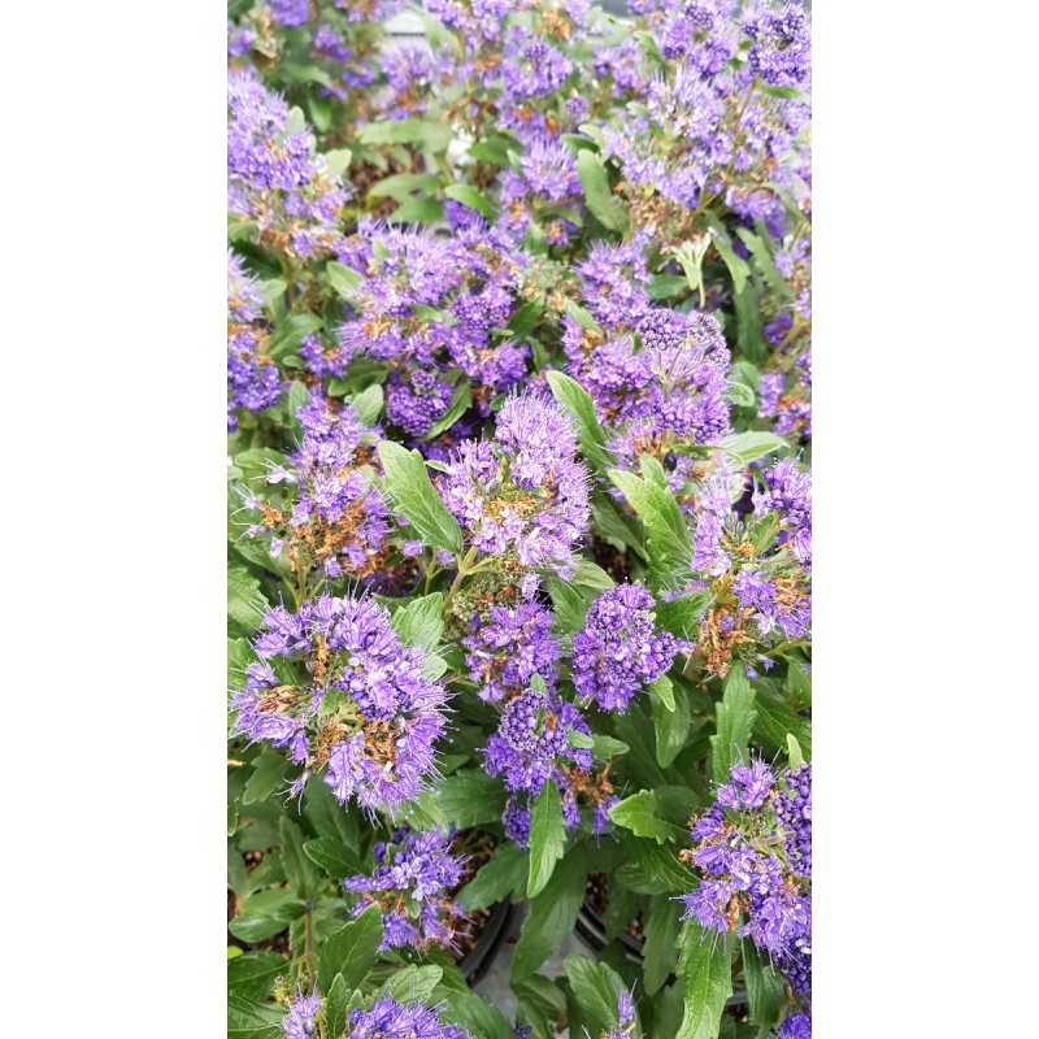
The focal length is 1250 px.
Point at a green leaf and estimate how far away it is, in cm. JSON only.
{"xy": [551, 914], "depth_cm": 46.3}
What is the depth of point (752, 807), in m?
0.405
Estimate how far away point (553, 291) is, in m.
0.506
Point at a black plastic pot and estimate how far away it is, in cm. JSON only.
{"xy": [629, 943], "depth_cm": 51.2}
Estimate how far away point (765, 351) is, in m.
0.555
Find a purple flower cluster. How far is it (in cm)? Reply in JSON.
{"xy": [757, 866], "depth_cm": 39.5}
